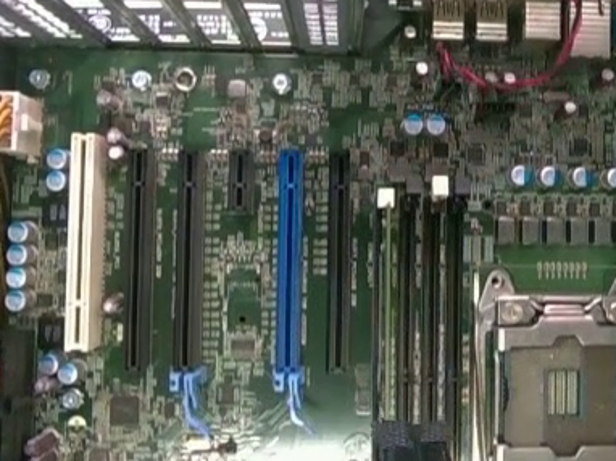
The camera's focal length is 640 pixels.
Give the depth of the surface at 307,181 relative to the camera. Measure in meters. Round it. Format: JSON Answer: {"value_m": 0.27}
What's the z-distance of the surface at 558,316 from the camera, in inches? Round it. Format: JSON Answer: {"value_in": 10}
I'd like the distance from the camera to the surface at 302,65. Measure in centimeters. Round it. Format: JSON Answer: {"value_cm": 27}
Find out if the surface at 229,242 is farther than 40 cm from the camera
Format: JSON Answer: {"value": false}
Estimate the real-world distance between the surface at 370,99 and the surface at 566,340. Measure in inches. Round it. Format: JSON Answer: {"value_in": 5}
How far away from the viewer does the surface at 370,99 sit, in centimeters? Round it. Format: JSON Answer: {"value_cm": 27}
